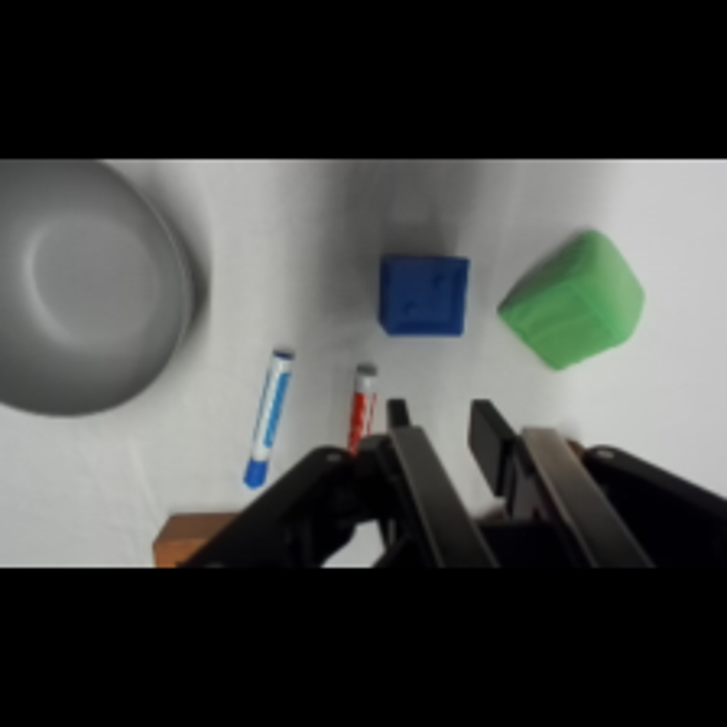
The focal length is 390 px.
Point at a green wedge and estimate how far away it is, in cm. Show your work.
Position in the image: (572, 300)
Opposite edges: (541, 259), (607, 348)
Size in the image = √((607 - 541)² + (348 - 259)²) = 111 px
Physical size ≈ 9.1 cm
Distance from the camera = focal length · physical size / size in the image = 390 · 9.1 / 111 = 32.0 cm
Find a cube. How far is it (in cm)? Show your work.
Position in the image: (423, 296)
Opposite edges: (381, 295), (465, 295)
Size in the image = 465 - 381 = 84 px
Physical size ≈ 6.1 cm
Distance from the camera = focal length · physical size / size in the image = 390 · 6.1 / 84 = 28.3 cm
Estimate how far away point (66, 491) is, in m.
0.356
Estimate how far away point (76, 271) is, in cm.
30.6
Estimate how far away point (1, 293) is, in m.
0.299
